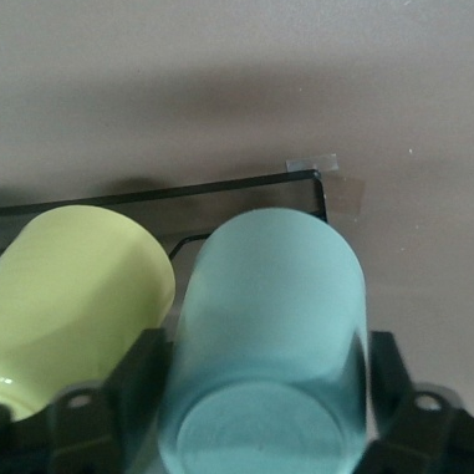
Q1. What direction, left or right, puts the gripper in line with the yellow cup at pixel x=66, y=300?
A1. Left, that's it.

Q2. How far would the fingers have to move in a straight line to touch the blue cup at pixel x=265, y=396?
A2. The gap is 4.9 centimetres.

